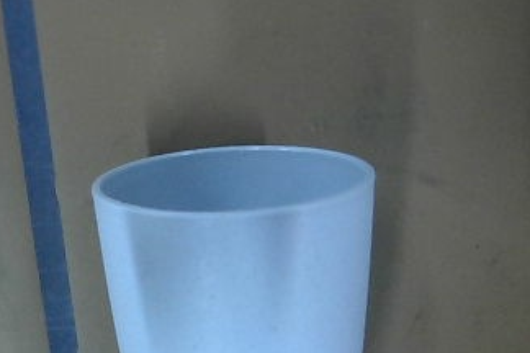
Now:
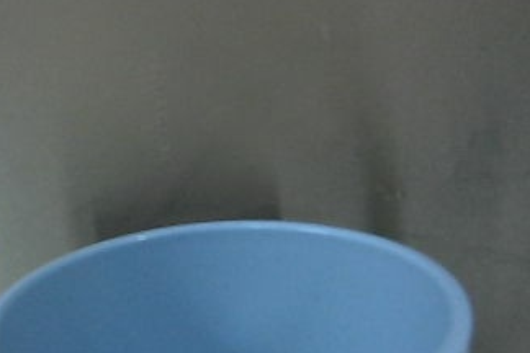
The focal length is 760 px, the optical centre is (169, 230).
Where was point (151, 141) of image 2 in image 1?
[161, 97]
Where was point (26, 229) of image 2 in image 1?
[82, 157]
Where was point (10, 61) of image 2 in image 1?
[71, 48]
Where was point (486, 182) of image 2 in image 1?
[378, 119]
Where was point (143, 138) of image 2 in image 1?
[156, 95]
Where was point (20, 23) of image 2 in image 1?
[77, 24]
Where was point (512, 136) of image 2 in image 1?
[393, 89]
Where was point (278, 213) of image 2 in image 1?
[244, 143]
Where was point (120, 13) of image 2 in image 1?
[140, 16]
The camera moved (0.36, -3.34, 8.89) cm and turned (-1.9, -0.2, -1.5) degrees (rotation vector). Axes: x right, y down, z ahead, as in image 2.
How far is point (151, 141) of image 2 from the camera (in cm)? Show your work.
Same point in image 1: (161, 97)
Lens distortion: small
Without the rotation = (161, 97) rotated by (1.9, 0.2, 1.5) degrees = (167, 71)
Parallax in y = 71 − 141 = -70 px
Pixels from centre = 71 − 230 = -159 px
Depth = (focal length × move down − pixels from centre × move ahead) ÷ parallax = (760 × (-3.34) − (-159) × 8.89) ÷ (-70) = (-2538.4 − (-1413.51)) ÷ (-70) = -1124.89 ÷ (-70) = 16.1 cm
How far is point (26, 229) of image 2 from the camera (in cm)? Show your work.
Same point in image 1: (82, 157)
Lens distortion: small
Without the rotation = (82, 157) rotated by (1.9, 0.2, 1.5) degrees = (87, 129)
Parallax in y = 129 − 229 = -100 px
Pixels from centre = 129 − 230 = -101 px
Depth = (focal length × move down − pixels from centre × move ahead) ÷ parallax = (760 × (-3.34) − (-101) × 8.89) ÷ (-100) = (-2538.4 − (-897.89)) ÷ (-100) = -1640.51 ÷ (-100) = 16.4 cm
